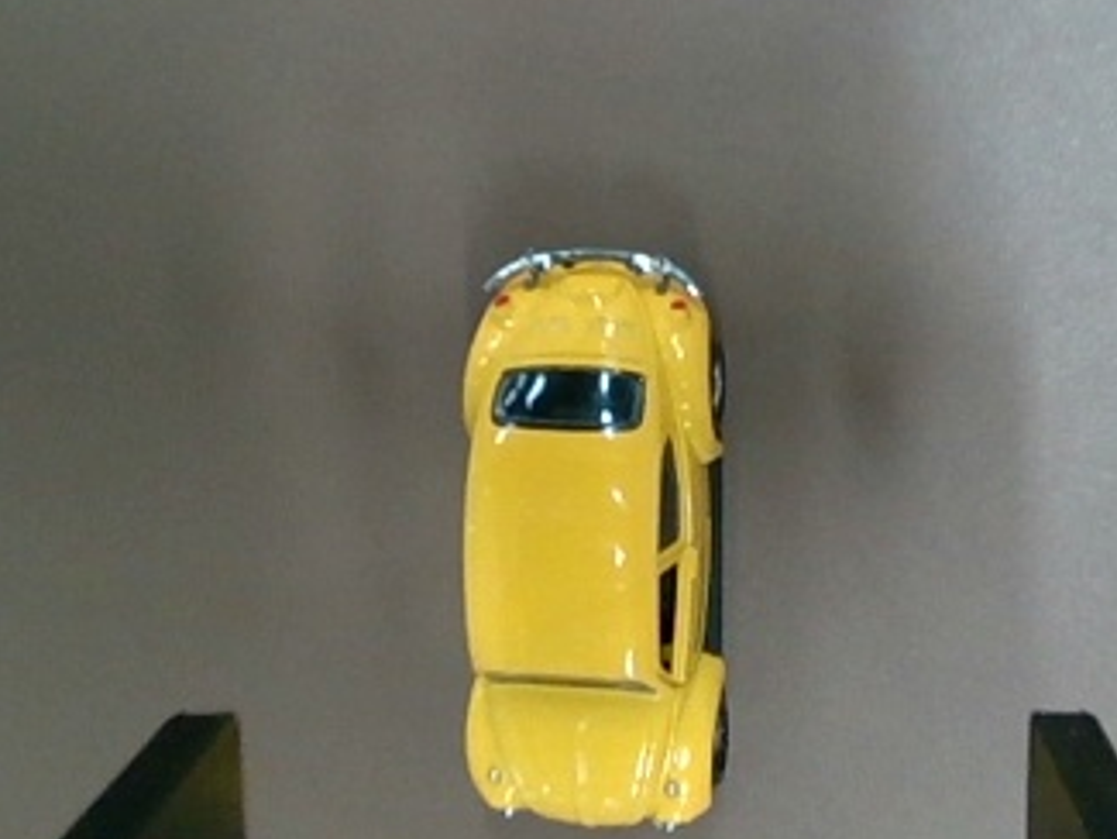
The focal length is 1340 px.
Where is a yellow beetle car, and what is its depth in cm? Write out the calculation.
Position in the image: (592, 393)
Endpoints: (596, 252), (596, 823)
Apparent size = 823 - 252 = 571 px
True size ≈ 10.1 cm
Depth = focal length · true size / apparent size = 1340 · 10.1 / 571 = 23.7 cm
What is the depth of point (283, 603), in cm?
26.9
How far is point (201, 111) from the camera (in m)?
0.26
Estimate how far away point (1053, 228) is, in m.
0.24
